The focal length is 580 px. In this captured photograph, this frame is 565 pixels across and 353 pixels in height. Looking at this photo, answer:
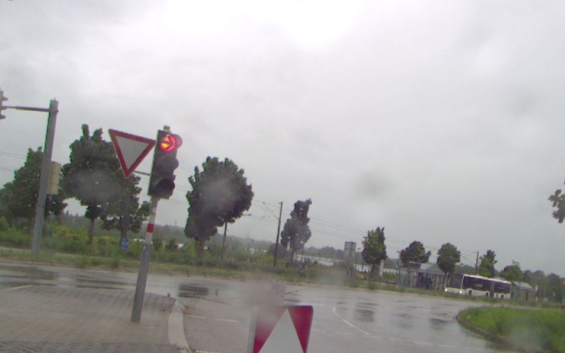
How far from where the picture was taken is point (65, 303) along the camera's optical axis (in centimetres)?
1133

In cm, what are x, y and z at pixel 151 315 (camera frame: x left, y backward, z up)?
(262, -1158, -269)

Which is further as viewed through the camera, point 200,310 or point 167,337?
point 200,310

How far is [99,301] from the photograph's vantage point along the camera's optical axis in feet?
40.1

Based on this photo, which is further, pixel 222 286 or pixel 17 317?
pixel 222 286

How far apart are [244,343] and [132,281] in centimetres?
1099

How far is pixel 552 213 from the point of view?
20.4m

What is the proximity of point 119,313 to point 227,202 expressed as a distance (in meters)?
39.3

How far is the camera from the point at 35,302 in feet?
35.9

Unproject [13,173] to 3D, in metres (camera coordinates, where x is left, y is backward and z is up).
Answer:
(25.54, -57.45, 0.04)

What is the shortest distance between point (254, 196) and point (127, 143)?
41.3m

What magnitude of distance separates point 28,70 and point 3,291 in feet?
17.3

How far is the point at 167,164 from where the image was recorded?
407 inches

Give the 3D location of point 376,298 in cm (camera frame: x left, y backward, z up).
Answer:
(-495, -3001, -616)

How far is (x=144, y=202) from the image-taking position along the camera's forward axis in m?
64.0

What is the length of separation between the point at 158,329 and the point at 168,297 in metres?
4.48

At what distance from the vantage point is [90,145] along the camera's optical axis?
43.0 m

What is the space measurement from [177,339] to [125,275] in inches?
501

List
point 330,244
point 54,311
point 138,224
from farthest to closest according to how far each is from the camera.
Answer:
1. point 138,224
2. point 54,311
3. point 330,244

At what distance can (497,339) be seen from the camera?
17083 mm

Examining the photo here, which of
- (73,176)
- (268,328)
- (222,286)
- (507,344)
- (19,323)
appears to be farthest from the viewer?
(73,176)

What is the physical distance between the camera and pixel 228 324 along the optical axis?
12.0m
